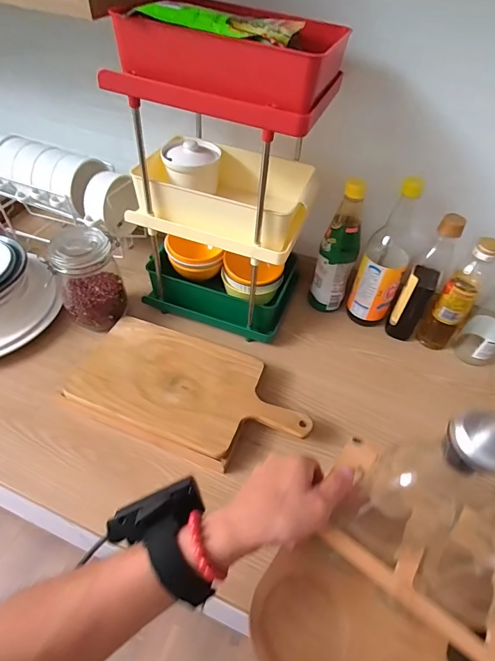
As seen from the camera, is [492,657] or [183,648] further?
[183,648]

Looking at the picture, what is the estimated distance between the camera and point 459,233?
0.589m

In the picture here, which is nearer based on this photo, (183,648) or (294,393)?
(294,393)

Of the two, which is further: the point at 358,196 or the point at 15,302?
the point at 15,302

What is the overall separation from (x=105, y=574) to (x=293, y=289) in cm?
58.9

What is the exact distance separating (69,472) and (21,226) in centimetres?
67.3

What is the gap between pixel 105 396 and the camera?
0.582 m

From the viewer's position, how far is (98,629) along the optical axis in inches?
10.48

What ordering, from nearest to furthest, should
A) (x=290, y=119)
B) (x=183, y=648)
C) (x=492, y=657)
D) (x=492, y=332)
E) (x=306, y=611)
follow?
1. (x=492, y=657)
2. (x=306, y=611)
3. (x=290, y=119)
4. (x=492, y=332)
5. (x=183, y=648)

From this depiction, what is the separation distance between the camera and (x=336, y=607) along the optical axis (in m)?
0.367

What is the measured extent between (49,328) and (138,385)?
236 mm

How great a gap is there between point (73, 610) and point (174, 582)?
0.223 feet

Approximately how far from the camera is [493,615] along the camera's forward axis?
294mm

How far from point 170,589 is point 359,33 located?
0.762 meters

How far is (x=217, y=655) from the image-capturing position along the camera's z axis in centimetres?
110.4

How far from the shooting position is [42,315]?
70.8cm

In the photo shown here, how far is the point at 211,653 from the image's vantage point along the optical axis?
1.104m

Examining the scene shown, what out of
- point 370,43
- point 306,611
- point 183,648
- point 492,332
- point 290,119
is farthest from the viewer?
point 183,648

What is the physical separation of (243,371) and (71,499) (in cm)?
30.6

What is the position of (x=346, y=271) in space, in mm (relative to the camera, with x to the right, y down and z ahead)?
(179, -106, 705)

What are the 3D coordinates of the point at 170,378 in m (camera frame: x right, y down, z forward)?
(-0.120, 0.074, 0.607)

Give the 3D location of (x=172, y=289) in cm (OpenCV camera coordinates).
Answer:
(-13.9, -7.6, 72.6)

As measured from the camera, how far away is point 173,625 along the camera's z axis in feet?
3.674
